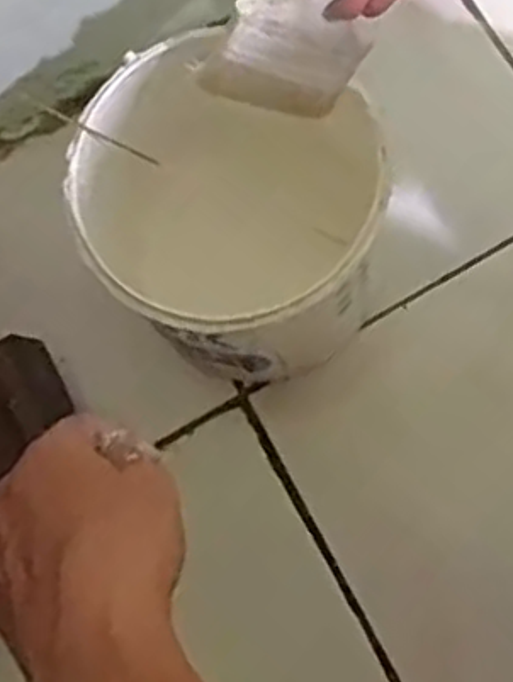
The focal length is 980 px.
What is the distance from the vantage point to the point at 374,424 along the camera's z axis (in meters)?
0.71

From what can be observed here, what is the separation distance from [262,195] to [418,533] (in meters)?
0.25

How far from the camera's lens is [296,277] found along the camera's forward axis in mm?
702

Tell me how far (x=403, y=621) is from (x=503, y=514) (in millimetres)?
98

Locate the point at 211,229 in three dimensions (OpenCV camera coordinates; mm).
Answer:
(-31, -78, 683)

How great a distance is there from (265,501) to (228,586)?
5.7 centimetres

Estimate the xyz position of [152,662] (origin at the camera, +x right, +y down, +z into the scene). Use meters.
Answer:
(-0.029, 0.091, 0.310)

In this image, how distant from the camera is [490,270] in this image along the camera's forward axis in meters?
0.71

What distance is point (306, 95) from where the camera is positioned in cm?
52.6

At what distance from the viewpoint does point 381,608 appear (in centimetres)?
67.3

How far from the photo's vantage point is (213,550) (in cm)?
67.4

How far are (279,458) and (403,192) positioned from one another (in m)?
0.21

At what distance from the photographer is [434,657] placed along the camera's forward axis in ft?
2.18

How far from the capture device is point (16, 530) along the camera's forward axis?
35.6cm

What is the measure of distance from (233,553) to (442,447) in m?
0.16

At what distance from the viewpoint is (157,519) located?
35.1 cm

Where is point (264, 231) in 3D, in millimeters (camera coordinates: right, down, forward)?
(6, -78, 693)
